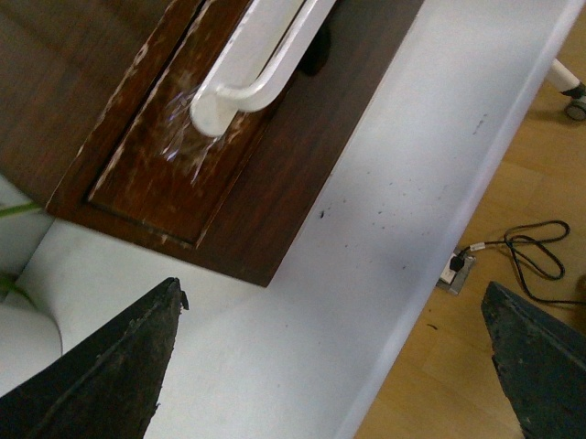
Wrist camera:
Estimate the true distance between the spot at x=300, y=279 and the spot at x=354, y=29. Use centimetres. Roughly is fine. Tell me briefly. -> Best guess: 21 centimetres.
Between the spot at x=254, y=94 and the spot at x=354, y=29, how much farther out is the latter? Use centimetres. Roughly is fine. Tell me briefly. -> The spot at x=354, y=29 is farther by 9 centimetres.
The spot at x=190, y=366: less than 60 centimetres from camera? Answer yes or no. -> Yes.
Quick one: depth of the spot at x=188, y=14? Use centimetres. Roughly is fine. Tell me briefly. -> Its depth is about 17 centimetres.
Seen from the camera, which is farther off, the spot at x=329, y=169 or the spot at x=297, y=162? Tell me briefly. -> The spot at x=329, y=169 is further away.
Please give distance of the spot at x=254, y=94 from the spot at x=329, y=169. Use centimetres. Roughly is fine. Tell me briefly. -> Estimated: 16 centimetres.
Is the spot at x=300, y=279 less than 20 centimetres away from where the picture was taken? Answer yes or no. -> No.
